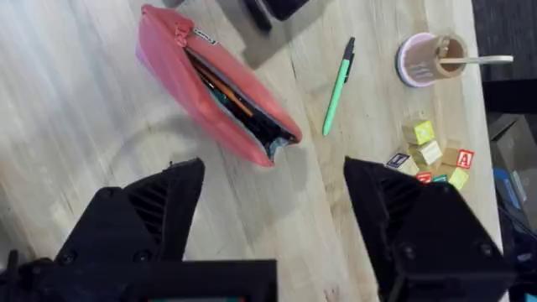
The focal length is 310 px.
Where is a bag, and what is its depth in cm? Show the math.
Position in the image: (224, 97)
Opposite edges: (140, 21), (277, 146)
Size in the image = √((277 − 140)² + (146 − 21)²) = 185 px
Physical size ≈ 20.7 cm
Distance = focal length × physical size / size in the image = 310 × 20.7 / 185 = 34.7 cm
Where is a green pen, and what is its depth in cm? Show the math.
Position in the image: (344, 72)
Opposite edges: (325, 135), (354, 37)
Size in the image = √((354 − 325)² + (135 − 37)²) = 102 px
Physical size ≈ 14.6 cm
Distance = focal length × physical size / size in the image = 310 × 14.6 / 102 = 44.4 cm
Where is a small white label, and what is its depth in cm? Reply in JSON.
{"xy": [202, 34], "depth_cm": 36.3}
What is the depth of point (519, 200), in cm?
161.1
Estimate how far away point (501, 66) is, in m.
1.540
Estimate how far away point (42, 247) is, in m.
0.391
